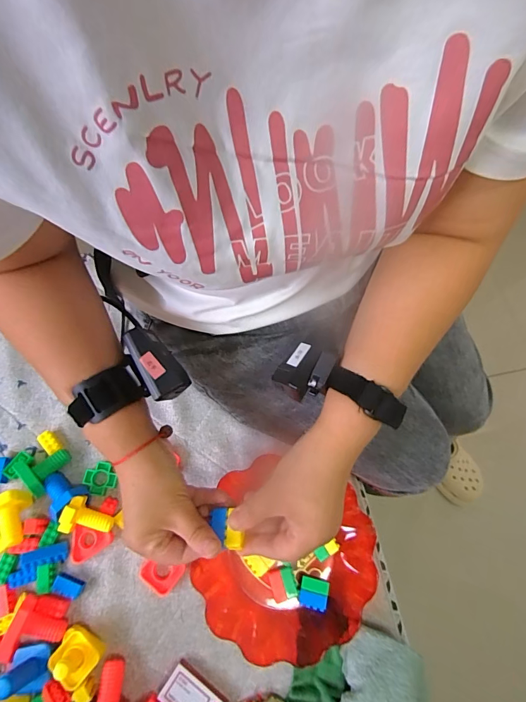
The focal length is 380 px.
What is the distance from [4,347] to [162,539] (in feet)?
1.301

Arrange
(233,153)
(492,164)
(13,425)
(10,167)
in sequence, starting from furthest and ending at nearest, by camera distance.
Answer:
(13,425) → (492,164) → (233,153) → (10,167)

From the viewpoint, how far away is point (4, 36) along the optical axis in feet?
0.412

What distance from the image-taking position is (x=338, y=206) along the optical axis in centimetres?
20.9

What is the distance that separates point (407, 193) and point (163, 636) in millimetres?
507

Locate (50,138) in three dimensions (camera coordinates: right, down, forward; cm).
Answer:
(-8.5, -8.5, 15.1)

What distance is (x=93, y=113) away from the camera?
0.146m

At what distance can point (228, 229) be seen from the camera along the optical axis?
0.204m

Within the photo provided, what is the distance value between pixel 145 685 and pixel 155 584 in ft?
0.330

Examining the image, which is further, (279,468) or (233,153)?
(279,468)

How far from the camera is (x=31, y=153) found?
0.152m

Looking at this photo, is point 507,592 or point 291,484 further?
point 507,592

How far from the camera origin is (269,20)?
0.492 feet

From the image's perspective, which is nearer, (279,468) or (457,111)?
(457,111)

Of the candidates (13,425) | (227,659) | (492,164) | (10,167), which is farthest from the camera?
(13,425)

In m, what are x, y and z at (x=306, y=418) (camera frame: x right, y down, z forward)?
(0.050, 0.077, 0.426)

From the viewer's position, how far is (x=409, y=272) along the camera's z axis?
0.300 metres

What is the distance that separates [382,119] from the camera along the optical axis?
177 mm

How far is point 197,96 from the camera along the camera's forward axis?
161 mm

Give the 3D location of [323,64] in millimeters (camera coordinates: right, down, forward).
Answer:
(26, -123, 162)

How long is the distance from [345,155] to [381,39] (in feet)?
0.151

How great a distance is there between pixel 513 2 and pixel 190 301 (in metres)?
0.288

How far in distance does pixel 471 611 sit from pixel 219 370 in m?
1.209
